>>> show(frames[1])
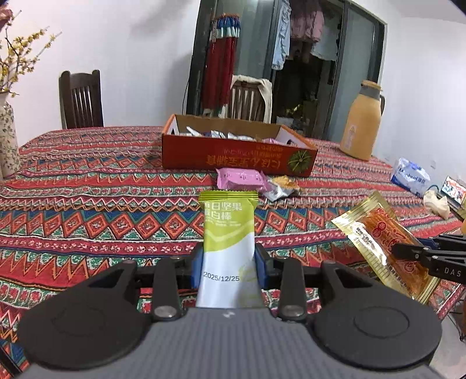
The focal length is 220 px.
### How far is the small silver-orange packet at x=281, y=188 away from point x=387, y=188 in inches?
15.3

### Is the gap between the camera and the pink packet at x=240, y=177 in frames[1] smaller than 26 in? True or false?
true

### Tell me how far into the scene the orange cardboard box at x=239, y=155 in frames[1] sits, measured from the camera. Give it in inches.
16.5

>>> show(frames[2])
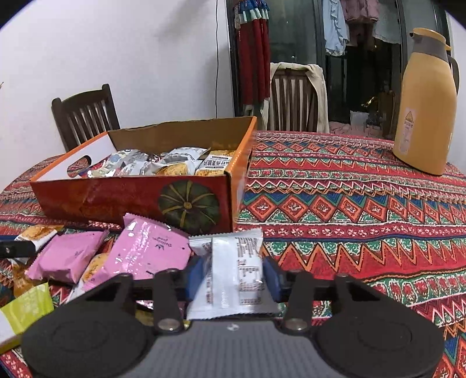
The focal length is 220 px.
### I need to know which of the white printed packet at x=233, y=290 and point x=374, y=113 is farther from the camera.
point x=374, y=113

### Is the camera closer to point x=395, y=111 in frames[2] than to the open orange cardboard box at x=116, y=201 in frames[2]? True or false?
false

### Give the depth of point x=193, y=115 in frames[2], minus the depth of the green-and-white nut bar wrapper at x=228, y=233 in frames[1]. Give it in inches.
60.8

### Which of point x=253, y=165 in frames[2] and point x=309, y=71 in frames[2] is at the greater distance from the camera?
point x=309, y=71 in frames[2]

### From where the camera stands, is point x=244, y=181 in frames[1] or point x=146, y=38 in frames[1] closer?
point x=244, y=181 in frames[1]

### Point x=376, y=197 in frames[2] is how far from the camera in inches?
9.6

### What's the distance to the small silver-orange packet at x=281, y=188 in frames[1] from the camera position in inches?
14.5

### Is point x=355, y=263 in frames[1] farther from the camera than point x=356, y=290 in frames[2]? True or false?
true

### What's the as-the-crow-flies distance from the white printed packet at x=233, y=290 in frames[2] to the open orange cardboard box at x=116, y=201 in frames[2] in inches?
6.0

